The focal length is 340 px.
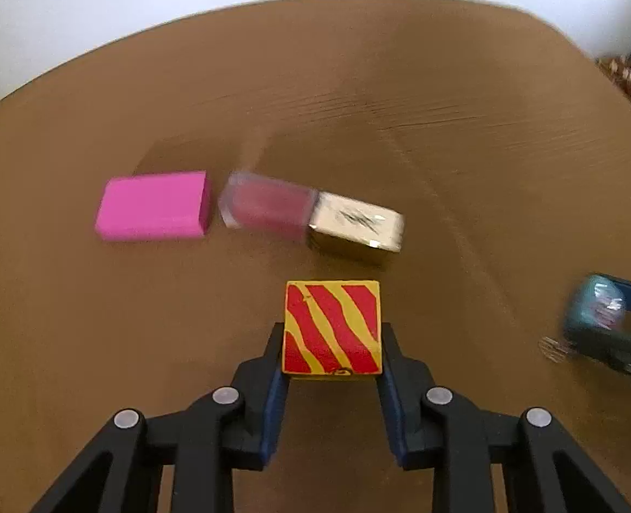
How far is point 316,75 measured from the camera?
21.8cm

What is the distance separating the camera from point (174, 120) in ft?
0.647

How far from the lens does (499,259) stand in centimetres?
16.3

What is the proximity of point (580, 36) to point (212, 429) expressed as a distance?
2.684ft

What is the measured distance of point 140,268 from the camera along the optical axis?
0.509 ft

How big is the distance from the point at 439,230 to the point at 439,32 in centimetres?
23.4

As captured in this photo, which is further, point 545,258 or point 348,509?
point 545,258

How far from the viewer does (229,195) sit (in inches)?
6.02

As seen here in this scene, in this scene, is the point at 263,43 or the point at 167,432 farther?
the point at 263,43

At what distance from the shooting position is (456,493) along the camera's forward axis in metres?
0.048

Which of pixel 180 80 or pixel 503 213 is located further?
pixel 180 80

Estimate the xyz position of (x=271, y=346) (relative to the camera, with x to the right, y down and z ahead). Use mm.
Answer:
(-14, 29, 103)

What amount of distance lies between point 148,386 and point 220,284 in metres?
0.061

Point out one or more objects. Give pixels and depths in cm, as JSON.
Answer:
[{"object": "table", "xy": [445, 110], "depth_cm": 20.9}, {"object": "pink box", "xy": [154, 204], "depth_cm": 15.2}, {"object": "block", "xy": [332, 329], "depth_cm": 9.9}, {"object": "perfume bottle", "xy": [310, 220], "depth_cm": 14.5}]

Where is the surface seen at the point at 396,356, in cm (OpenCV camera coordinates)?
(2.4, 3.1, 9.7)

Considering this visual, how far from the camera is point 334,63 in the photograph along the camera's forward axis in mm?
226

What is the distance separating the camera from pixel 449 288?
0.510ft

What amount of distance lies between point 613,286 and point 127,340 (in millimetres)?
259
